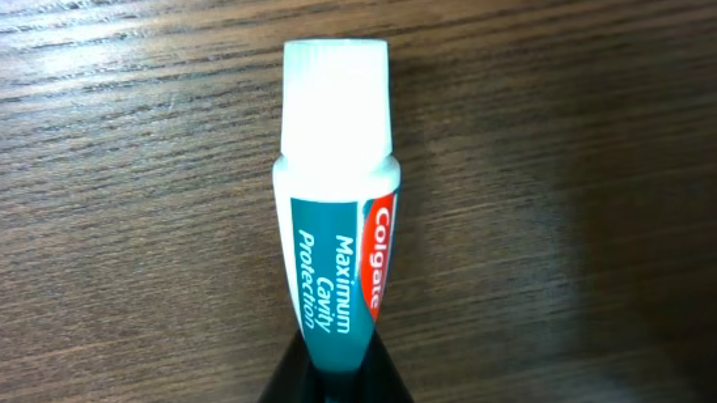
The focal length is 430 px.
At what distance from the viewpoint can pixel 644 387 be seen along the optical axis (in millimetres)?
120

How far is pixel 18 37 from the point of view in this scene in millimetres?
75

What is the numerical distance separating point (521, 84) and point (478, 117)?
11 millimetres

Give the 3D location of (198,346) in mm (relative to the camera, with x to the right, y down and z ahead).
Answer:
(-39, 35, 100)

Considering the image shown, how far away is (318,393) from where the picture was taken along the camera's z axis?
0.253ft

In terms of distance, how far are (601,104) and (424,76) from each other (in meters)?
0.04

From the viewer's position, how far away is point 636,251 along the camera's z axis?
0.345ft

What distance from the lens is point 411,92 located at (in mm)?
87

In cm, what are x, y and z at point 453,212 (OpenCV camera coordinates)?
(2.1, 0.2, 9.6)

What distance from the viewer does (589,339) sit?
112mm

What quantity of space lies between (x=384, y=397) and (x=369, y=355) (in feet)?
0.04

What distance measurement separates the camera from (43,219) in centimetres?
8.6

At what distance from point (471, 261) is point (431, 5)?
0.185ft

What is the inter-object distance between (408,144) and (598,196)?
4.7 cm

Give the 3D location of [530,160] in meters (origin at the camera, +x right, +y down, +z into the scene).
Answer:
(0.038, -0.009, 0.094)

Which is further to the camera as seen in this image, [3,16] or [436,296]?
[436,296]

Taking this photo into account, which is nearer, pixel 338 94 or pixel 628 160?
pixel 338 94

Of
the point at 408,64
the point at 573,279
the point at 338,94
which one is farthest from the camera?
the point at 573,279

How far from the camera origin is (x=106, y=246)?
0.09 m

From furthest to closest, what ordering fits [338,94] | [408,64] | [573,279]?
[573,279] > [408,64] > [338,94]

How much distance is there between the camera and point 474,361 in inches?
4.36

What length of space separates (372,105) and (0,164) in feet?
0.25
